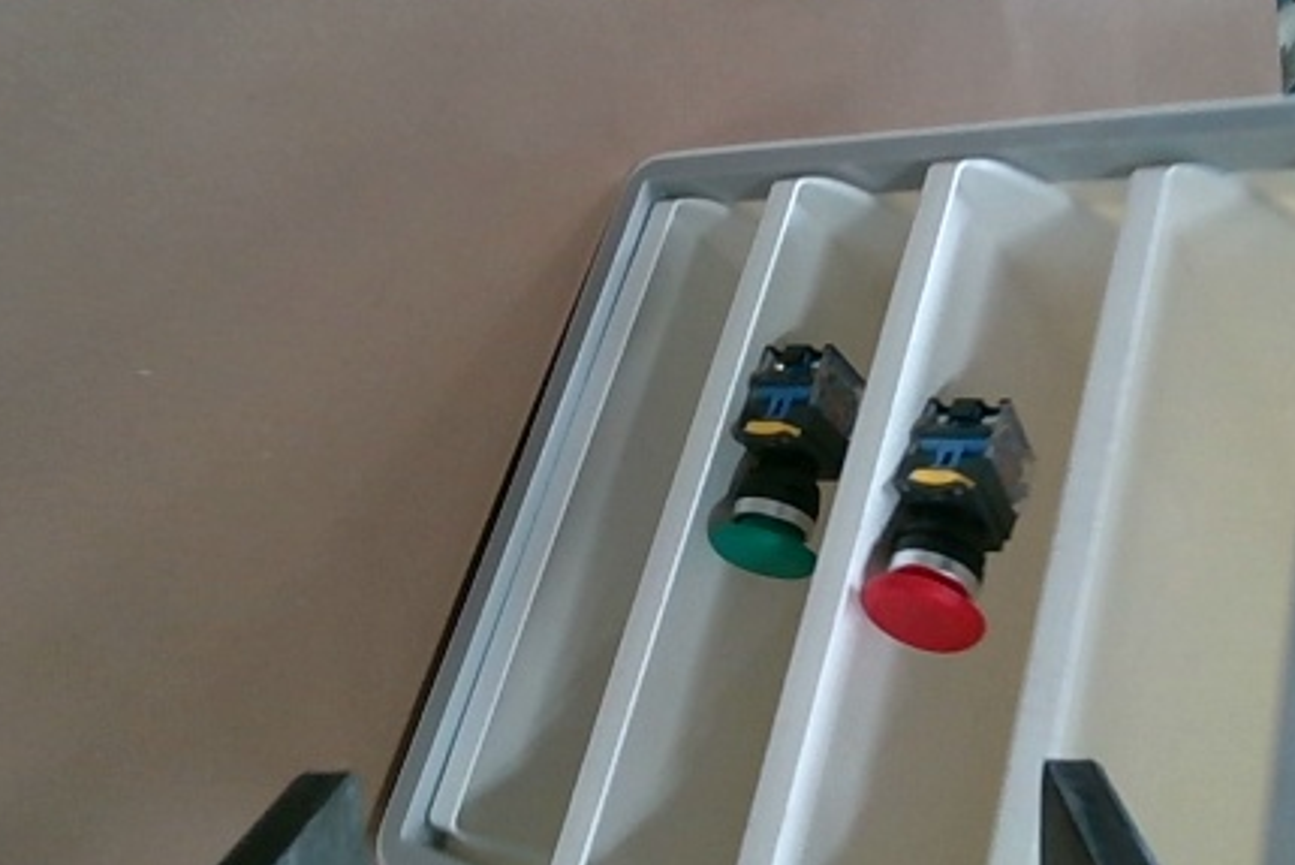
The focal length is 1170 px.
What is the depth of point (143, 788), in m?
0.337
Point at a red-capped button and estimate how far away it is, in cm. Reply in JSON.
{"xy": [914, 604], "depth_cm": 34.7}
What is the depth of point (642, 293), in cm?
46.5
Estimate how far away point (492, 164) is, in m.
0.432
